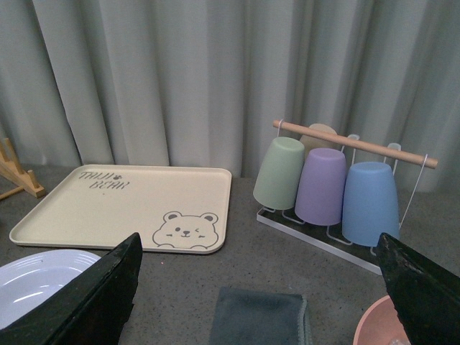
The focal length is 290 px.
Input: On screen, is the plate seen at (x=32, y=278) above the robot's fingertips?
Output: no
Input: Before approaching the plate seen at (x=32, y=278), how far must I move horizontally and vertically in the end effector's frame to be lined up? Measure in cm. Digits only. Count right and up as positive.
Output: (-29.2, -26.1)
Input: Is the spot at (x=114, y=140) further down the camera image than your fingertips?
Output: no
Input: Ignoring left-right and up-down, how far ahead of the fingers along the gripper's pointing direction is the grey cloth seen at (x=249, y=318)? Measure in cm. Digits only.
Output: 14.9
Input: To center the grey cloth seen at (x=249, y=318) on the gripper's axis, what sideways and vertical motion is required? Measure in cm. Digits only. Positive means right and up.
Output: (1.6, -27.0)
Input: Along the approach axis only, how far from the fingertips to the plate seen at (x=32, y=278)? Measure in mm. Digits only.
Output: 201
